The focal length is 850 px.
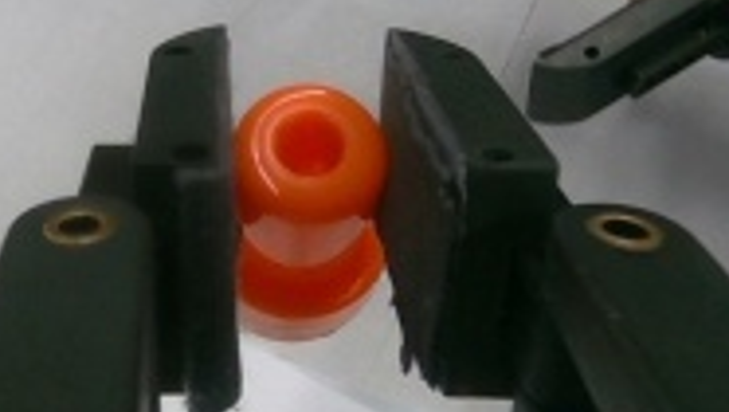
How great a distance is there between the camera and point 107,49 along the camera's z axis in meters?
0.270

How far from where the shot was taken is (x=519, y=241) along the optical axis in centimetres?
8.6

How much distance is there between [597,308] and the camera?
71mm

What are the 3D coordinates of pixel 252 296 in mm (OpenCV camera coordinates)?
(-15, 12, 110)

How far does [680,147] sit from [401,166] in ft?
0.816

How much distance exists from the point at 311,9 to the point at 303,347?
0.146 m

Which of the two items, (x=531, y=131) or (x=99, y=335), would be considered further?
(x=531, y=131)

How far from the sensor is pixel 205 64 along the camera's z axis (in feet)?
0.324

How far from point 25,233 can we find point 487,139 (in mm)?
46

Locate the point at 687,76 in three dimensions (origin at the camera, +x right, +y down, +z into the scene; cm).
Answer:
(12.8, -5.2, 35.9)

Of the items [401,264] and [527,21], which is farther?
[527,21]

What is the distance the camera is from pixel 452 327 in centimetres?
8.9

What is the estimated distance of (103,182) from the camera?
0.288 ft

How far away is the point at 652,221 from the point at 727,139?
0.914 feet

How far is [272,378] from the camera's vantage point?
0.211 metres

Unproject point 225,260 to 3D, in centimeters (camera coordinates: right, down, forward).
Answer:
(-1.4, 0.5, 8.2)

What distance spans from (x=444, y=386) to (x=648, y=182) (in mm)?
233

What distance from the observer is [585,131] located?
316 mm

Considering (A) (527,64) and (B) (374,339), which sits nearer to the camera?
(B) (374,339)

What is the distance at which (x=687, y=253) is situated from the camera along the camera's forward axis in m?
0.078

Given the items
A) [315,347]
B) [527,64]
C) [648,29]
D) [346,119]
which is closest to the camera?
[346,119]

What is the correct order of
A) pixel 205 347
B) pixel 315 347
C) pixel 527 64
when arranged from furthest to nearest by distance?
pixel 527 64 > pixel 315 347 > pixel 205 347
